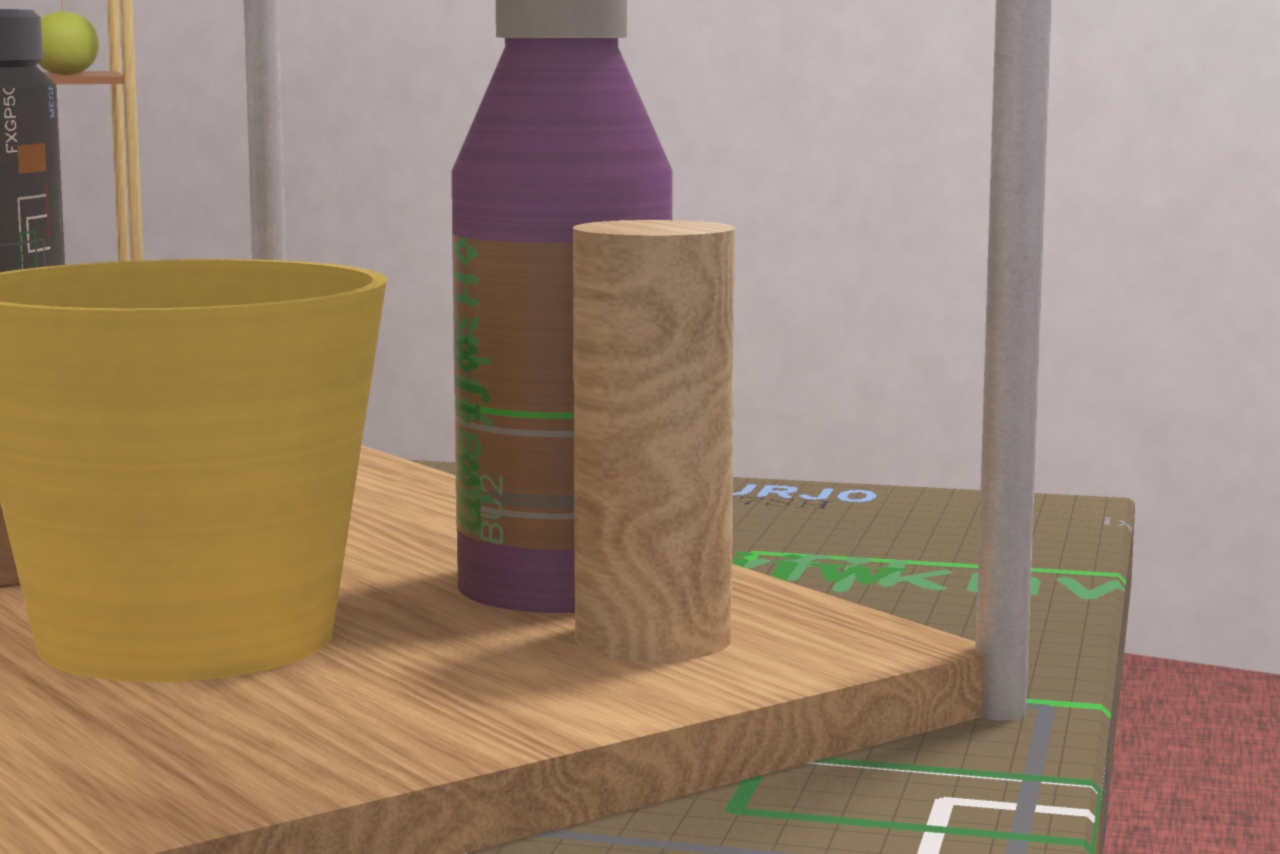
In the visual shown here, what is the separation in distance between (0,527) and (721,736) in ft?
0.63

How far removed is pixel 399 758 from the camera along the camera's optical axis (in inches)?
15.51

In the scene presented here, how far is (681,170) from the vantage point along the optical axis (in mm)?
2905

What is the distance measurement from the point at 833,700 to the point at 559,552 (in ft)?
0.27

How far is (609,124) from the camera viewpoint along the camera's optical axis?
0.48 m

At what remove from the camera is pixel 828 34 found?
9.095 feet

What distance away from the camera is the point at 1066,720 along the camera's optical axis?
18.09 inches

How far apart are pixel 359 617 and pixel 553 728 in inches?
3.57

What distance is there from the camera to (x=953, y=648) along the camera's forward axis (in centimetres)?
46.3

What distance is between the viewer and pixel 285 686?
0.44 m

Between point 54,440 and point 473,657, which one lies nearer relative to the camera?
point 54,440

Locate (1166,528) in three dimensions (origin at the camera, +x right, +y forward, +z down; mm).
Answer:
(653, 2666, 126)

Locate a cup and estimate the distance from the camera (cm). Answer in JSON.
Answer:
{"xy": [182, 458], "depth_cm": 42.3}

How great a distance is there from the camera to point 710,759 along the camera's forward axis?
0.42 m

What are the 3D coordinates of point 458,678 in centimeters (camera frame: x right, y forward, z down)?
(-3.7, 44.2, 5.2)

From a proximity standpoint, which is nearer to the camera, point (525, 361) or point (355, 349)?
point (355, 349)

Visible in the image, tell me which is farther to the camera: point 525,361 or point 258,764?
point 525,361

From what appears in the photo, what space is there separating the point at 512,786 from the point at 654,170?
15.7 cm
